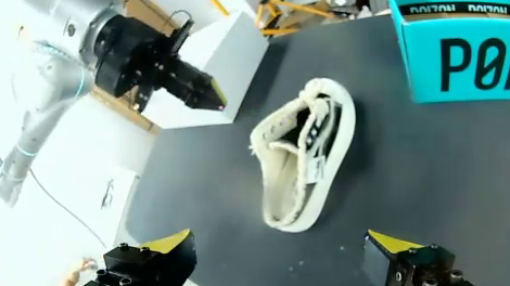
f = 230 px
Comparing the white shoebox at pixel (228, 49) with the shoe at pixel (300, 144), the object at greater depth is the white shoebox.
Edge to edge, the shoe at pixel (300, 144) spans 14 centimetres.
The white shoebox at pixel (228, 49) and the shoe at pixel (300, 144) sit about 36 centimetres from each other.
